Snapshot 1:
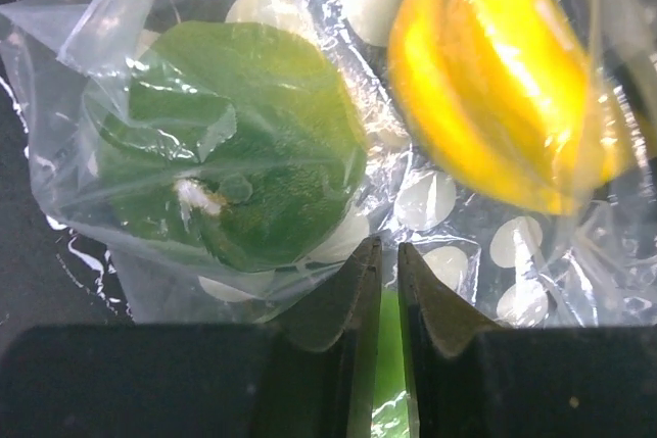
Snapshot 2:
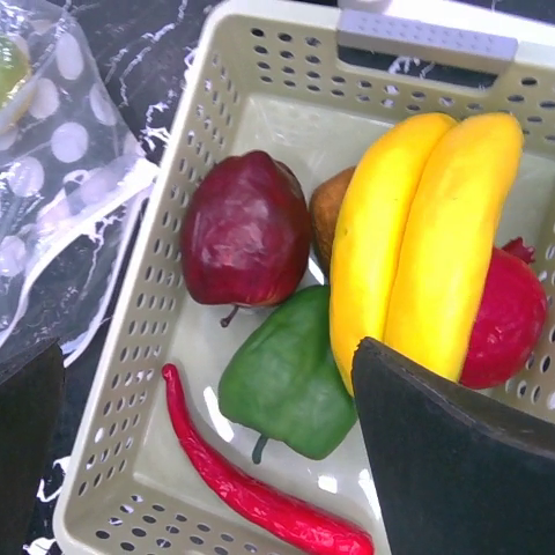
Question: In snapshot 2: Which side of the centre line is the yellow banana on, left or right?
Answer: Right

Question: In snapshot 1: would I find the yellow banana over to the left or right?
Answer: Right

